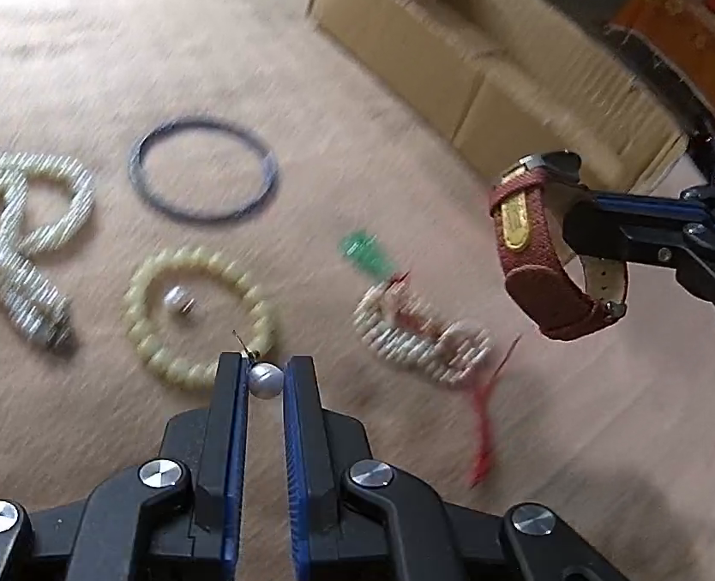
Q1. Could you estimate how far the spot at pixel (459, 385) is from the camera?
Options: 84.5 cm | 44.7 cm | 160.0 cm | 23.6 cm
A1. 23.6 cm

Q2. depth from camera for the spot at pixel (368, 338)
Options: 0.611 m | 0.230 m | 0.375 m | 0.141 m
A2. 0.230 m

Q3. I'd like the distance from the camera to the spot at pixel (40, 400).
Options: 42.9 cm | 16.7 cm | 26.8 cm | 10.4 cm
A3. 16.7 cm

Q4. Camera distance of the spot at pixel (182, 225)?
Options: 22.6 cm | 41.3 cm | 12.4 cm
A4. 22.6 cm

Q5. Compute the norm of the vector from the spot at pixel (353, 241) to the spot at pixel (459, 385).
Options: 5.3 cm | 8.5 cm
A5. 8.5 cm

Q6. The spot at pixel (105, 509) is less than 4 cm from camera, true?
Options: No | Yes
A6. No

